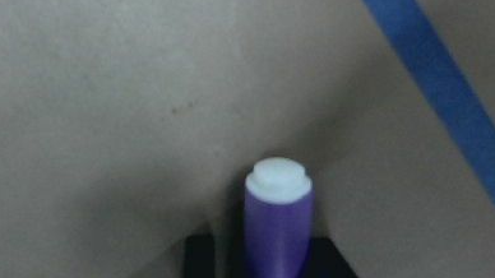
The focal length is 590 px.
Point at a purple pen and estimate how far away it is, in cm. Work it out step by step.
Location: (277, 186)
Edge pixels: (245, 259), (304, 260)
Size in the image = sqrt((304 - 245)**2 + (260 - 259)**2) = 59 px
True size ~ 1.4 cm
Depth = focal length * true size / size in the image = 590 * 1.4 / 59 = 14.0 cm
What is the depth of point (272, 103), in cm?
14.4
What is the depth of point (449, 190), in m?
0.148
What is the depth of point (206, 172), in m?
0.150
